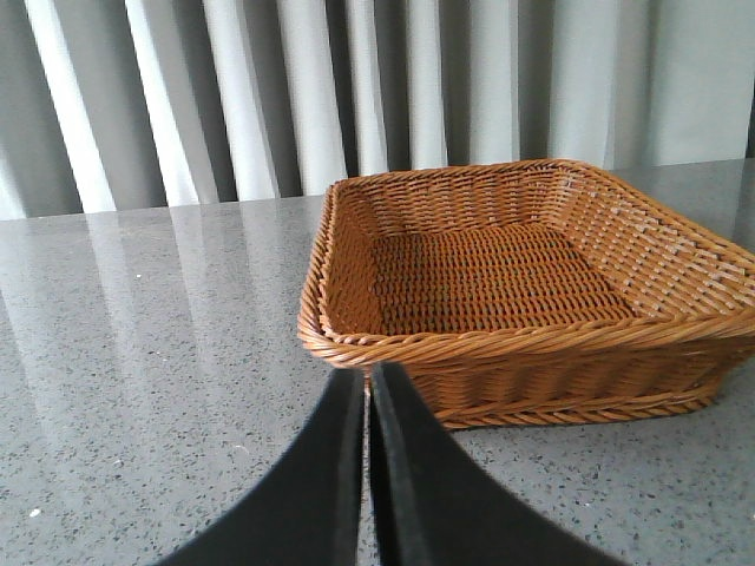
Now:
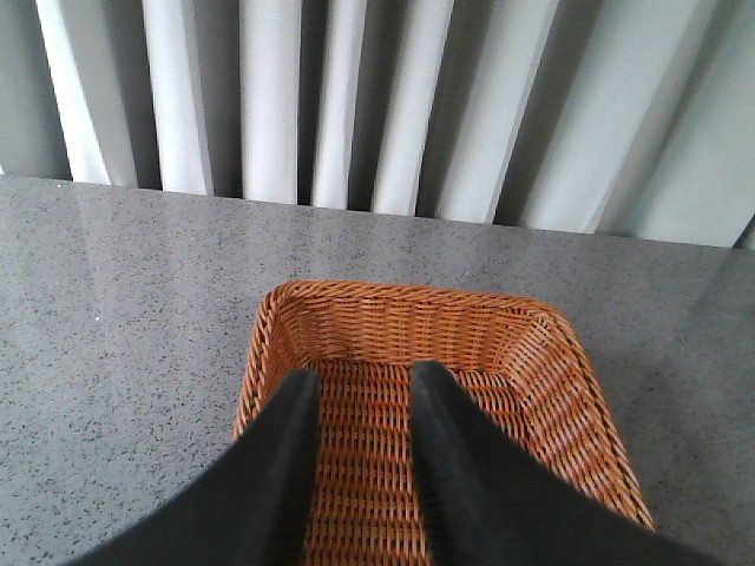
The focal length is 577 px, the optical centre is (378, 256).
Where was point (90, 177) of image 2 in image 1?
[182, 199]
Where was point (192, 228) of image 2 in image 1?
[265, 208]
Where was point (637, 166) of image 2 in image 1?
[632, 101]
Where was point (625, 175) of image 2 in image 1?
[623, 107]
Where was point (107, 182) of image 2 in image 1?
[196, 201]
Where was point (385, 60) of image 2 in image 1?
[398, 52]
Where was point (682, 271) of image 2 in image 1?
[700, 173]
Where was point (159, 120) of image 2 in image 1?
[231, 134]
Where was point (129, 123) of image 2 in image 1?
[208, 145]
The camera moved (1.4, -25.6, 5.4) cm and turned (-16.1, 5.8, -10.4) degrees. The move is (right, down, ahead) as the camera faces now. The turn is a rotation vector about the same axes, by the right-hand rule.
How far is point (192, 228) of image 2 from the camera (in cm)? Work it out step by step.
Same point in image 1: (265, 208)
Lens distortion: small
With the camera's turn undone = (265, 208) rotated by (16.1, -5.8, 10.4) degrees = (220, 5)
Shift in y = 5 - 228 = -223 px
Pixels from centre = 5 - 256 = -251 px
Depth = (focal length · move down - pixels from centre · move ahead) / shift = (577 · (-25.6) - (-251) · 5.4) / (-223) = (-14771.2 - (-1355.4)) / (-223) = -13415.8 / (-223) = 60.2 cm
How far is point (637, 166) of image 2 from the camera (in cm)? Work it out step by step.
Same point in image 1: (632, 101)
Lens distortion: small
With the camera's turn undone = (632, 101) rotated by (16.1, -5.8, 10.4) degrees = (629, -30)
Shift in y = -30 - 166 = -196 px
Pixels from centre = -30 - 256 = -286 px
Depth = (focal length · move down - pixels from centre · move ahead) / shift = (577 · (-25.6) - (-286) · 5.4) / (-196) = (-14771.2 - (-1544.4)) / (-196) = -13226.8 / (-196) = 67.5 cm
